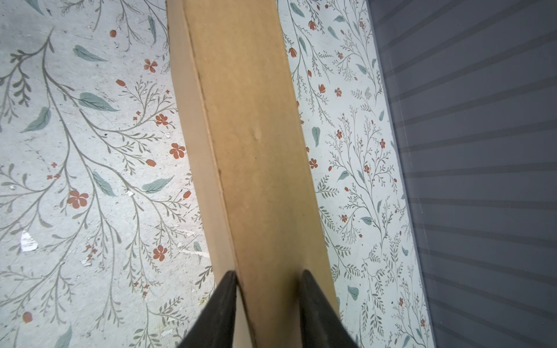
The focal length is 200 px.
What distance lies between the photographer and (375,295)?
1.172 ft

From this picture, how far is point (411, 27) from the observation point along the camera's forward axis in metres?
0.41

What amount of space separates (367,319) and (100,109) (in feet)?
1.58

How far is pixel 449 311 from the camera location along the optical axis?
17.12 inches

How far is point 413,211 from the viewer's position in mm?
465

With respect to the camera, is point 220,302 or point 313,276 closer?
point 220,302

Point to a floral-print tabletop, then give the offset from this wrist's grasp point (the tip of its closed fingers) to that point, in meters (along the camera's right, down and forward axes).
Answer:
(90, 151), offset (-0.170, -0.067, 0.094)

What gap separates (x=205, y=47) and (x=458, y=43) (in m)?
0.49

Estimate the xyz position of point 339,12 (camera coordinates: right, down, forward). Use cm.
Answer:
(14.1, -28.7, 38.2)

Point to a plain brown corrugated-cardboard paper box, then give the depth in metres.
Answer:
(256, 151), 0.088 metres

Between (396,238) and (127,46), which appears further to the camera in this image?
(396,238)

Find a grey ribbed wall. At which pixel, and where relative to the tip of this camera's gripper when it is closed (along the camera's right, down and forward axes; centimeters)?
(482, 151), offset (38.3, -8.0, 25.4)

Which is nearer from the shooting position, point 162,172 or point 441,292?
point 162,172

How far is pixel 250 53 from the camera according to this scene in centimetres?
9.3

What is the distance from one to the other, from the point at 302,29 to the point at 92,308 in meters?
0.43

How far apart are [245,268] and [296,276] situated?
27 millimetres

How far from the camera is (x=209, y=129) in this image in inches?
3.11

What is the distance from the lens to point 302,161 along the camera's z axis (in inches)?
3.98

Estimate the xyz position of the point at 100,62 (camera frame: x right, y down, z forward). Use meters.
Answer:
(-0.170, -0.102, 0.199)

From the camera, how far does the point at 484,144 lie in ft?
1.13
